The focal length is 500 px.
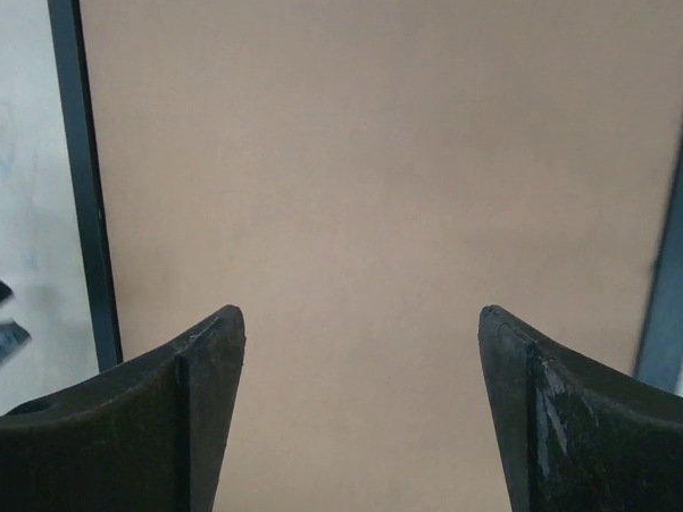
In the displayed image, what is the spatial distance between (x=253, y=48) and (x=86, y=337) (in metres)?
0.254

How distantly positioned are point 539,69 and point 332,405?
20.7 cm

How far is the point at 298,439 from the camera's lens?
305 mm

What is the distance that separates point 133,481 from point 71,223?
32.1 cm

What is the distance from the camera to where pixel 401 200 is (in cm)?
24.3

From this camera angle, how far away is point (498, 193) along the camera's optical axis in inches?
8.86

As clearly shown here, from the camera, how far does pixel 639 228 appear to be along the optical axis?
0.206 metres

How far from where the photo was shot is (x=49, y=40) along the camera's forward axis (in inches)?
12.63

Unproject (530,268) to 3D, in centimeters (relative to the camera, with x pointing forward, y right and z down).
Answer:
(22.8, 8.9, 0.6)

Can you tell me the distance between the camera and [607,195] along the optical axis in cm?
20.8

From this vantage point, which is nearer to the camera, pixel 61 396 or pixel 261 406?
pixel 61 396

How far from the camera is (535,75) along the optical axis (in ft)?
0.682

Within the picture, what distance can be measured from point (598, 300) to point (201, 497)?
18.8cm

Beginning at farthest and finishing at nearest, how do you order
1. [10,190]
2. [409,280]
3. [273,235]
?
[10,190], [273,235], [409,280]

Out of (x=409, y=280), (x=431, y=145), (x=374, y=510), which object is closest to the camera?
(x=431, y=145)

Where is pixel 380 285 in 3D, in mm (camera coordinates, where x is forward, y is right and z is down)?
(259, 20, 16)

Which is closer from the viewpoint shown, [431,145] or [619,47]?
[619,47]

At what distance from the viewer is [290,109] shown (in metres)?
0.254

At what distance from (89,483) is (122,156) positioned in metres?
0.269

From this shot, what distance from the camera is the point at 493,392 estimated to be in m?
0.131

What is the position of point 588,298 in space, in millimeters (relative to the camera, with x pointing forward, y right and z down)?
(221, 114, 19)

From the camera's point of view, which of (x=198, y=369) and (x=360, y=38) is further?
(x=360, y=38)

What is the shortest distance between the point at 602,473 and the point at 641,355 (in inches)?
6.96
